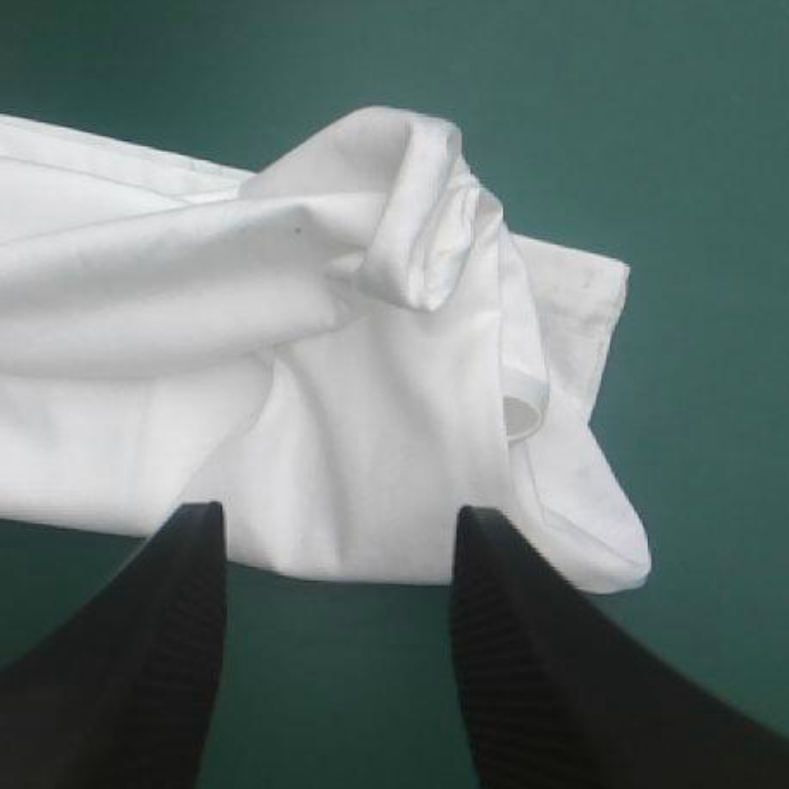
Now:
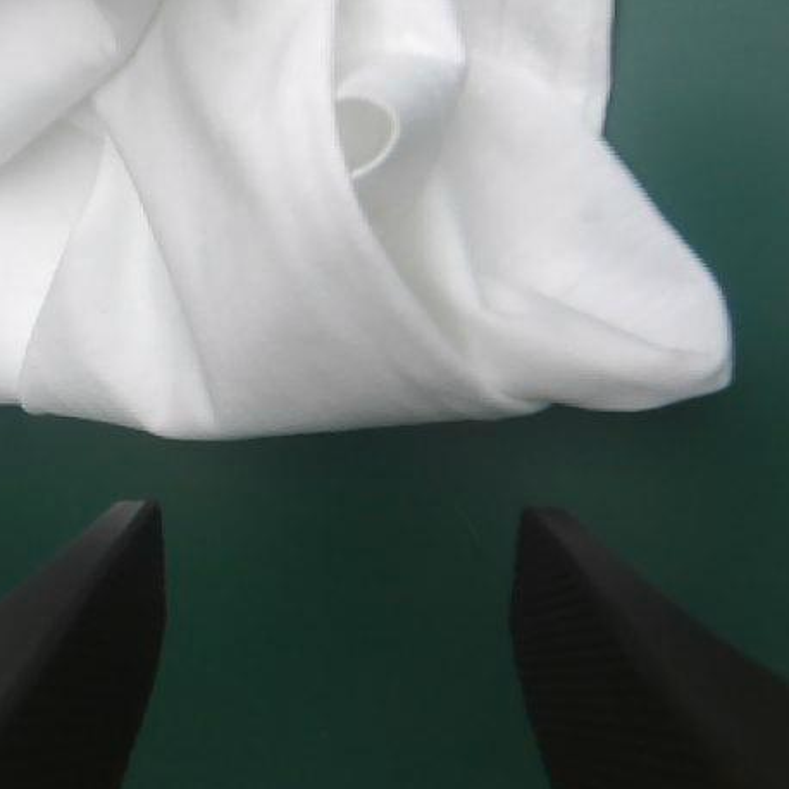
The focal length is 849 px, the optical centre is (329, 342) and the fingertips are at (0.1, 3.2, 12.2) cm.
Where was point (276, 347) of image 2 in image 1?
[418, 525]
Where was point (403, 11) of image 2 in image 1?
[514, 347]
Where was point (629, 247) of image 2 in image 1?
[600, 495]
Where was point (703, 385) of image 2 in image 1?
[636, 583]
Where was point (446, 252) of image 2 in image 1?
[525, 484]
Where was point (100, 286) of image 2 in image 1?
[261, 465]
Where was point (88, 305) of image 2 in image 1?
[250, 476]
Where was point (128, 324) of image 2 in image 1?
[276, 493]
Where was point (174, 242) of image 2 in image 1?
[349, 448]
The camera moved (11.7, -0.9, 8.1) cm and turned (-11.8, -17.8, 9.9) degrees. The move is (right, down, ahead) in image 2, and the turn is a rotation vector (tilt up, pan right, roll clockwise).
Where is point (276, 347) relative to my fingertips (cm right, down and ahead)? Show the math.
Match in image 1: (418, 525)
Lens distortion: small
With the camera's turn undone = (418, 525) rotated by (11.8, 17.8, -9.9) degrees = (715, 312)
Shift in x = 715 − 276 = 439 px
Pixels from centre = 715 − 329 = 386 px
Depth = (focal length × move right − pixels from centre × move ahead) ÷ shift = (849 × 11.7 − 386 × 8.1) ÷ 439 = (9933.3 − 3126.6) ÷ 439 = 6806.7 ÷ 439 = 15.5 cm
Right of the camera = (x − centre x) × depth ÷ focal length = (276 − 329) × 15.5 ÷ 849 = -1.0 cm
Down from the camera = (y − centre y) × depth ÷ focal length = (347 − 342) × 15.5 ÷ 849 = 0.1 cm
Offset = (right, down, depth) − fingertips = (-1.0, 0.1, 15.5) − (0.1, 3.2, 12.2) = (-1.1, -3.1, 3.3) cm
Between the fingers? no
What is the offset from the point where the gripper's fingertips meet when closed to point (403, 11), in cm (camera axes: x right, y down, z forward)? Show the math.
Match in image 1: (514, 347)
Lens distortion: small
With the camera's turn undone = (514, 347) rotated by (11.8, 17.8, -9.9) degrees = (811, 95)
Shift in x = 811 − 403 = 408 px
Pixels from centre = 811 − 329 = 482 px
Depth = (focal length × move right − pixels from centre × move ahead) ÷ shift = (849 × 11.7 − 482 × 8.1) ÷ 408 = (9933.3 − 3904.2) ÷ 408 = 6029.1 ÷ 408 = 14.8 cm
Right of the camera = (x − centre x) × depth ÷ focal length = (403 − 329) × 14.8 ÷ 849 = 1.3 cm
Down from the camera = (y − centre y) × depth ÷ focal length = (11 − 342) × 14.8 ÷ 849 = -5.8 cm
Offset = (right, down, depth) − fingertips = (1.3, -5.8, 14.8) − (0.1, 3.2, 12.2) = (1.2, -9.0, 2.6) cm
Between the fingers? no
